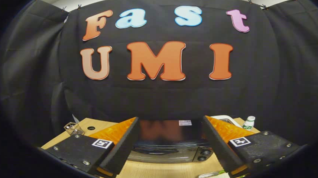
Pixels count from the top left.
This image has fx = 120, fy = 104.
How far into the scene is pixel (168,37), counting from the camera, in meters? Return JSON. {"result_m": 0.665}
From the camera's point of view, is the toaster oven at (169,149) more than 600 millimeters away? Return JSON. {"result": false}
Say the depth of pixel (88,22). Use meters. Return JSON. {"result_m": 0.685}
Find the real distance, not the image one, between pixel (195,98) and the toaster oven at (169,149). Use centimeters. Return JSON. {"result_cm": 46.7}
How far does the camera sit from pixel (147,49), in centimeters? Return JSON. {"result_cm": 69.6}
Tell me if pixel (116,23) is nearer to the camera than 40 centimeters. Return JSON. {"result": false}
